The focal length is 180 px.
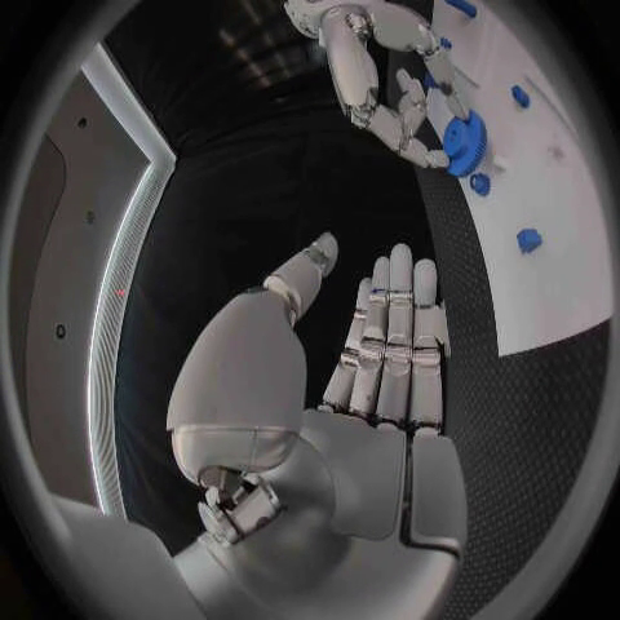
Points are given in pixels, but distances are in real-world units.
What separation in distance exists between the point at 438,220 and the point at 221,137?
5.167ft

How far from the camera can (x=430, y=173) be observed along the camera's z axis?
27.4 cm

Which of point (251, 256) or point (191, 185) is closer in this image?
point (251, 256)

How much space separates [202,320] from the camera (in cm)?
64.5

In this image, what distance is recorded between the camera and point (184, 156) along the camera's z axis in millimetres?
1048

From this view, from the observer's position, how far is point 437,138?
21.7cm

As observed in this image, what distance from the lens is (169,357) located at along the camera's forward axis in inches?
24.51

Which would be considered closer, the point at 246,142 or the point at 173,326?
the point at 173,326

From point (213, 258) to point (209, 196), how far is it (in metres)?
0.401

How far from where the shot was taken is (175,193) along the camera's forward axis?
0.944m

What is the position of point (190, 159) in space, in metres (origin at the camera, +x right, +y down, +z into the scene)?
(-1.002, -1.000, 1.030)

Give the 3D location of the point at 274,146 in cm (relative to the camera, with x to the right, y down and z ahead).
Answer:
(-22.1, -76.4, 83.6)

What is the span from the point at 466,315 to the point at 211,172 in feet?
4.506

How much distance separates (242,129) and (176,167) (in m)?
0.654

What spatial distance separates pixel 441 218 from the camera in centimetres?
25.6

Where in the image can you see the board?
(568, 244)

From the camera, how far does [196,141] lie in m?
1.004
